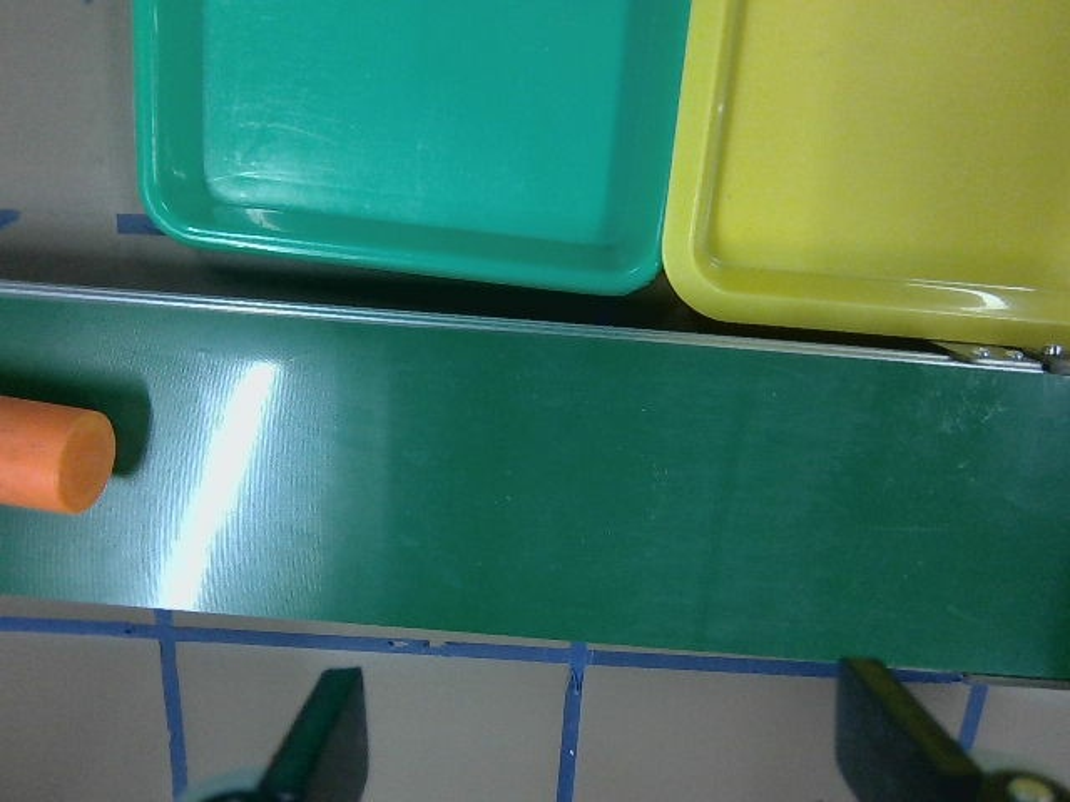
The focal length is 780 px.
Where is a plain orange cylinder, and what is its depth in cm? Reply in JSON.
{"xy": [57, 450], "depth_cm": 31.1}
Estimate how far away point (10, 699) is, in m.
0.479
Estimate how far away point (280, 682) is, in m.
0.470
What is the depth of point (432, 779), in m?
0.487
